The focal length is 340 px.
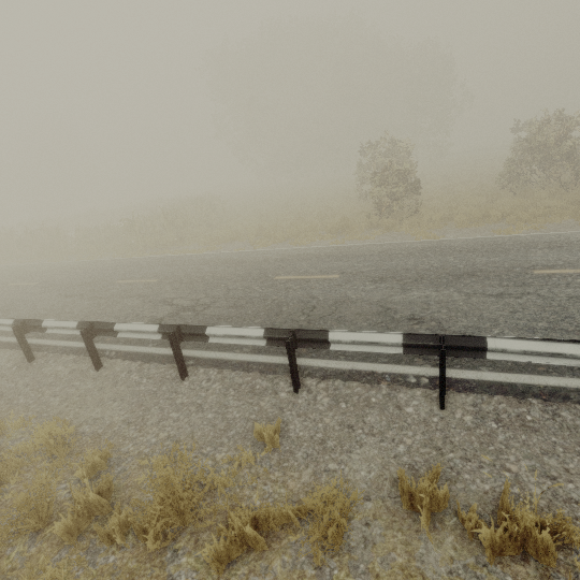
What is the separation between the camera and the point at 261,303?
7821mm

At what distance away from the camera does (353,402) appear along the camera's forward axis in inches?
184

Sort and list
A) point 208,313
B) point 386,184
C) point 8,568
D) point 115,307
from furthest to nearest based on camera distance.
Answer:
point 386,184
point 115,307
point 208,313
point 8,568

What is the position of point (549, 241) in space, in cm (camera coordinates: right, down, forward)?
(672, -127, 903)

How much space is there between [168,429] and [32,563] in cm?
180

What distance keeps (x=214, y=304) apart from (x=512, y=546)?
6.76m

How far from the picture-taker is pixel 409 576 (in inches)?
107

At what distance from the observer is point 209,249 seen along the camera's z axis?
49.1ft

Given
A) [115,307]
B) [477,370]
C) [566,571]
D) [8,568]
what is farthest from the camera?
[115,307]

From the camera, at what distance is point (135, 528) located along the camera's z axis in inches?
127

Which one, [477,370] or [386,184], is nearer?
[477,370]

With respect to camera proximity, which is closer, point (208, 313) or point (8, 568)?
point (8, 568)

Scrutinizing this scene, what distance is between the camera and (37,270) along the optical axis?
15.8 metres

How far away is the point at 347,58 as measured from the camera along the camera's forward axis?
114ft

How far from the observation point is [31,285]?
12.9m

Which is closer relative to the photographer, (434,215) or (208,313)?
(208,313)

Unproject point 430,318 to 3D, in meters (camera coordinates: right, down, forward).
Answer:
(2.45, 0.50, 6.07)

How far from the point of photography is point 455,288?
6998 mm

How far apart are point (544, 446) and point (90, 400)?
6307 millimetres

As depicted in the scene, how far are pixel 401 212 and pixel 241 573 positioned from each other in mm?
15918

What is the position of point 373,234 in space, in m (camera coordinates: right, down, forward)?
(3.22, -2.15, 13.41)
